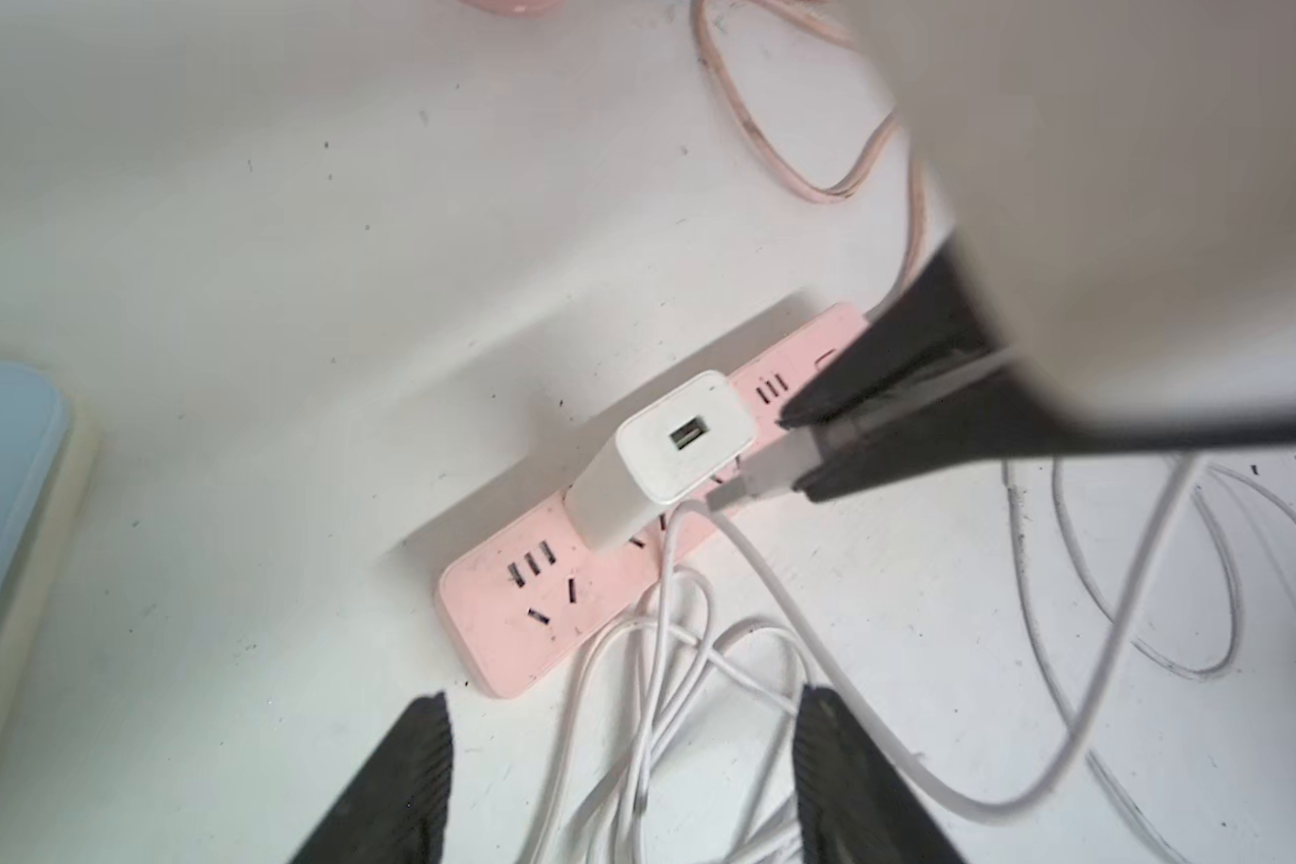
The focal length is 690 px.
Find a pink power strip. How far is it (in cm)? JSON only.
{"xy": [530, 590], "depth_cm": 22.5}
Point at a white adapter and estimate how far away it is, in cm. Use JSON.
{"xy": [692, 429], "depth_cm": 20.8}
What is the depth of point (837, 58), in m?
0.48
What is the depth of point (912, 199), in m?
0.44
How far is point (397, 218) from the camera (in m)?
0.30
